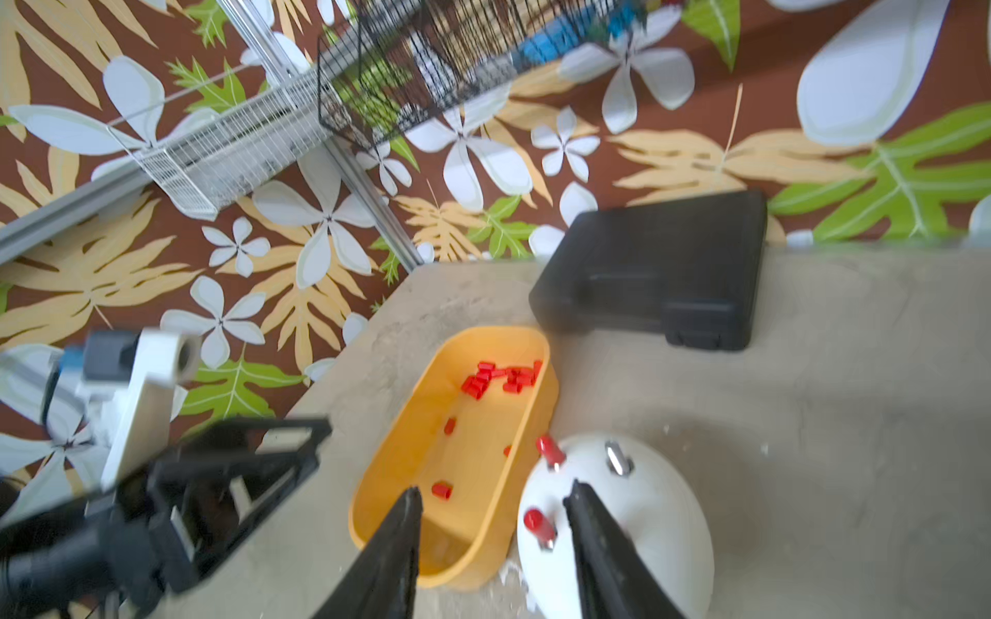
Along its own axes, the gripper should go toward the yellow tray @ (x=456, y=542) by 38 mm to the left and 247 mm down.
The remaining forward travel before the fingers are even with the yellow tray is 141 mm.
